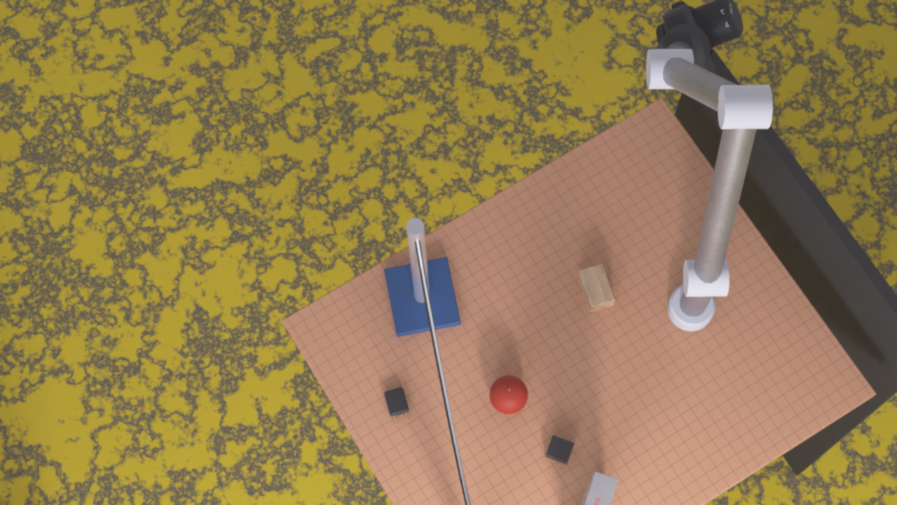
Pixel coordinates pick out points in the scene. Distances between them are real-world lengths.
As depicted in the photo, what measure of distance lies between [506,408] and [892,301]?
62.3cm

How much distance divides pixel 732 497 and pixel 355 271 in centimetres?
97.1

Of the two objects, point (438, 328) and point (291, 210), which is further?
point (291, 210)

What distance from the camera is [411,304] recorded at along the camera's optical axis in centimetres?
246.8

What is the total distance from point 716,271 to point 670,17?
1.265ft

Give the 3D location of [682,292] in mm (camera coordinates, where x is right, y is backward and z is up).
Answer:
(379, -2448, -64)

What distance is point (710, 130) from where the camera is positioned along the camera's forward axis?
2646 millimetres

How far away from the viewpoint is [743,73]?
11.749 ft

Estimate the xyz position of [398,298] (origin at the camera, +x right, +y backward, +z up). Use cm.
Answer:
(-8.2, -247.2, -7.5)

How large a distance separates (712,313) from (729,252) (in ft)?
0.412

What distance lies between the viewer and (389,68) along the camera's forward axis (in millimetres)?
3596

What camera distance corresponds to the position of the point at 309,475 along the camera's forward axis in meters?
3.295

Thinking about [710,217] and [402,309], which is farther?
[402,309]

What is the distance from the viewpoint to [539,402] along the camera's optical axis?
243.0 cm

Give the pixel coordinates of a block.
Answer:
[596, 287]

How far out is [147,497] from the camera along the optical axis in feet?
10.774

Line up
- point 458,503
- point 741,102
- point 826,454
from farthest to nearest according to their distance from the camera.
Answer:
point 826,454 > point 458,503 > point 741,102

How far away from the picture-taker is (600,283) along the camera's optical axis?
2454mm
